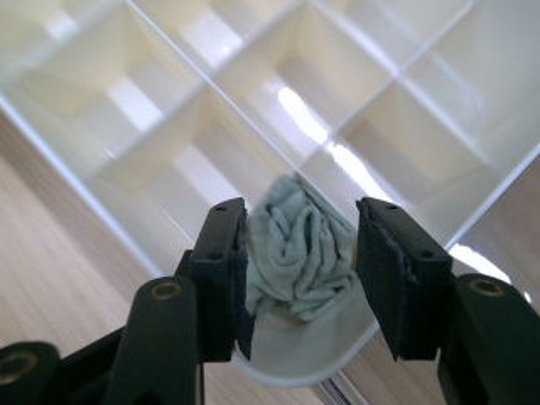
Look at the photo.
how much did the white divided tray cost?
i can't tell what the tray cost from a photo.

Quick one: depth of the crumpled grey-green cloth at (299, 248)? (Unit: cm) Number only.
14.5

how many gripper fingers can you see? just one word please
two

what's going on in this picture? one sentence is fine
a black two-fingered gripper is positioned around a crumpled grey-green cloth, with a glossy white divided tray on a pale wood-grain surface behind it.

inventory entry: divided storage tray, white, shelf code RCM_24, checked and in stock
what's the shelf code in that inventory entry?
the shelf code is RCM_24.

